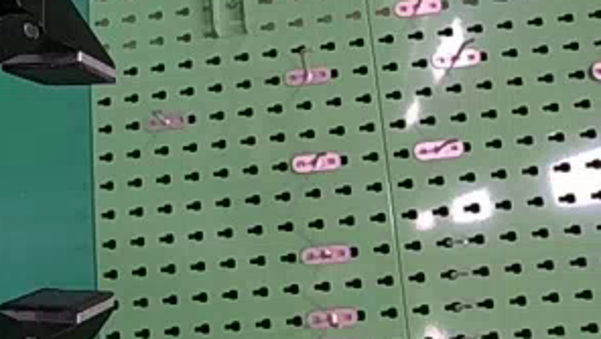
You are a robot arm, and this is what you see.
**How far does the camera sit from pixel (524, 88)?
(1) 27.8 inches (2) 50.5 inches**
(1) 27.8 inches

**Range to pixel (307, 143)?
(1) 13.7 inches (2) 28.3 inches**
(2) 28.3 inches

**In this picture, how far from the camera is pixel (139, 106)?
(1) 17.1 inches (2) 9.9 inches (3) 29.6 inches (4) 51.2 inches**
(3) 29.6 inches

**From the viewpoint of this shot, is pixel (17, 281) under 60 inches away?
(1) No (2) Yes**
(2) Yes

